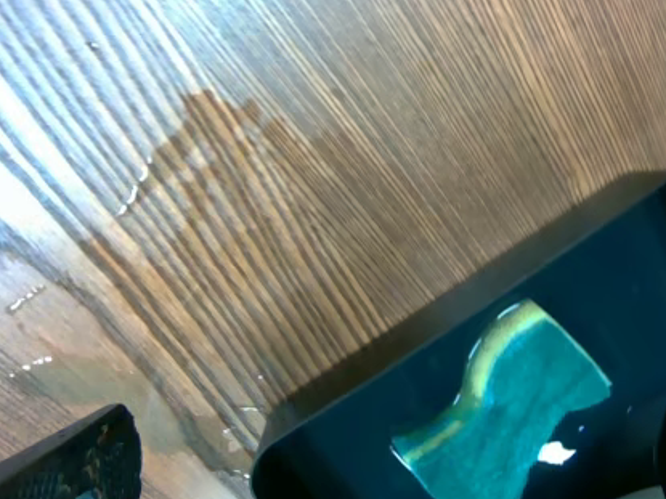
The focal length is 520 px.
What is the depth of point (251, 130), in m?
0.235
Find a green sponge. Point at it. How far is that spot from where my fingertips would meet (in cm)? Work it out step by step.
Where the fingertips would meet: pixel (393, 432), depth ≈ 9.5 cm
Green sponge: pixel (535, 377), depth ≈ 26.7 cm
Ahead = object depth - fingertip depth = 26.7 - 9.5 = 17.2 cm
Right of the fingertips ≈ 7.1 cm
Down from the fingertips ≈ 3.3 cm
Straight-line distance = √(ahead² + right² + down²) = √(17.2² + 7.1² + 3.3²) = 18.9 cm
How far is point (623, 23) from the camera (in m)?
0.259
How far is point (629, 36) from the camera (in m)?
0.262
